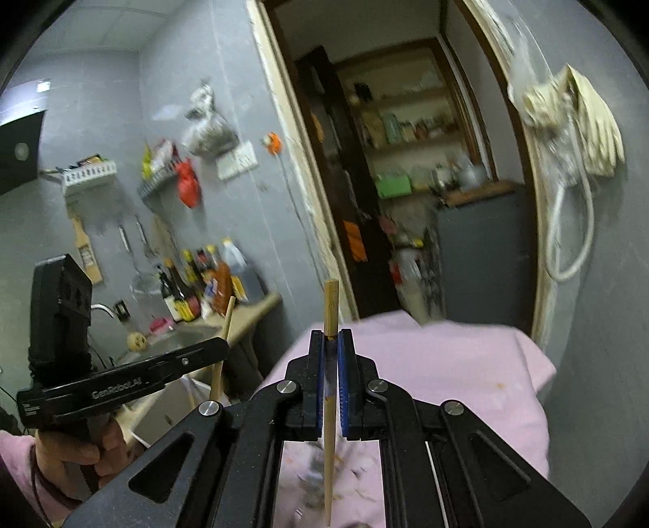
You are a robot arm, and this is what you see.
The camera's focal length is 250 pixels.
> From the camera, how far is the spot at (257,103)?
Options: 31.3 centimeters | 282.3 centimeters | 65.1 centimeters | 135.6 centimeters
65.1 centimeters
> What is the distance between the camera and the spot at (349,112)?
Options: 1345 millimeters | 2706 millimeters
1345 millimeters
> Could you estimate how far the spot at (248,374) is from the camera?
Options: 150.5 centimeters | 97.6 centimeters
97.6 centimeters
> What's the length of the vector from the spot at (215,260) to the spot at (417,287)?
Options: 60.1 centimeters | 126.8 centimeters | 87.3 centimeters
126.8 centimeters
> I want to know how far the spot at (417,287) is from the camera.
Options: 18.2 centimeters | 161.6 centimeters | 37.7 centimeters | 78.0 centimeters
161.6 centimeters
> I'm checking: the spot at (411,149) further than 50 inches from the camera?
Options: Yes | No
Yes
